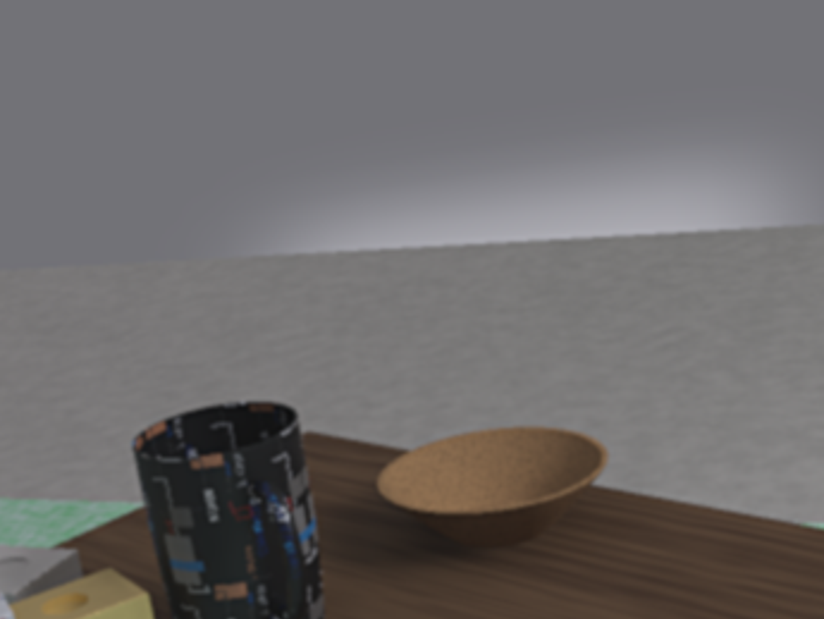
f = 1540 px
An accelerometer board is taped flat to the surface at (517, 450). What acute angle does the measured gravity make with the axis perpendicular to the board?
46 deg
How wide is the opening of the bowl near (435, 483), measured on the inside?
124 millimeters
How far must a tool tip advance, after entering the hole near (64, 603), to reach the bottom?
5 millimeters
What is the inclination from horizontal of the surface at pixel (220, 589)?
87 deg
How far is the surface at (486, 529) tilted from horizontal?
45 deg
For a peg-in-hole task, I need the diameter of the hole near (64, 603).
24 millimeters
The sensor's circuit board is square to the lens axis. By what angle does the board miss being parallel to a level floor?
76 deg
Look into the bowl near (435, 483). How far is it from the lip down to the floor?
33 millimeters
